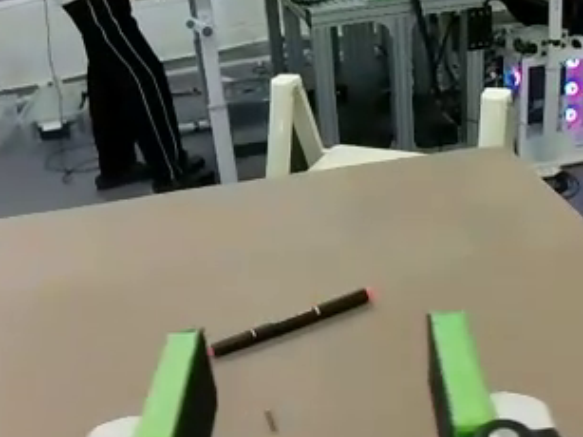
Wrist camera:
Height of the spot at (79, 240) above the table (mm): 0
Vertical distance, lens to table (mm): 325
